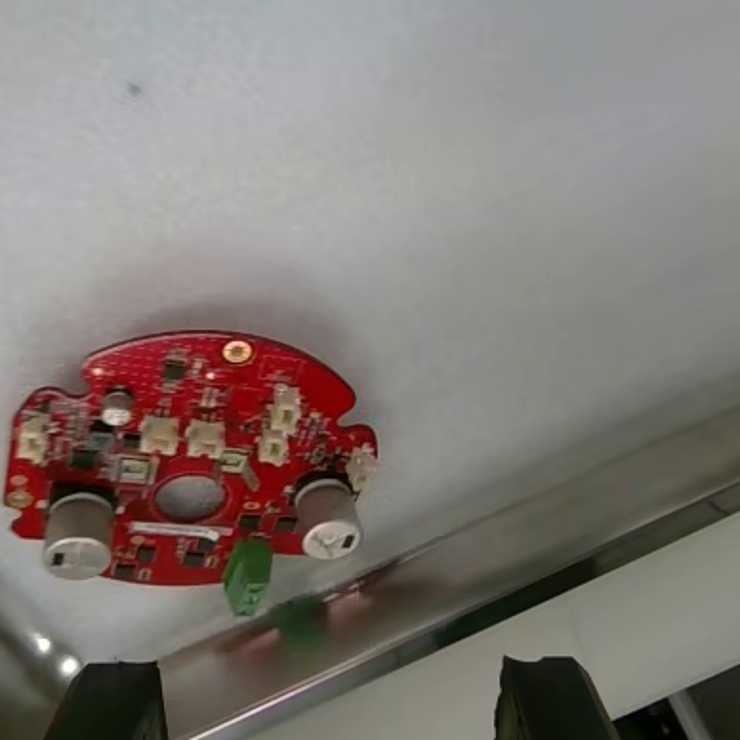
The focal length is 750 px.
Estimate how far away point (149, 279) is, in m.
0.177
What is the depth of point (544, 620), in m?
0.269
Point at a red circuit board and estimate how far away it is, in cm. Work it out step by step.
Position in the image: (235, 393)
Opposite edges: (10, 458), (374, 458)
Span in the image = 374 − 10 = 364 px
Physical span ≈ 9.0 cm
Depth = focal length × physical span / span in the image = 750 × 9.0 / 364 = 18.5 cm
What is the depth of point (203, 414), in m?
0.180
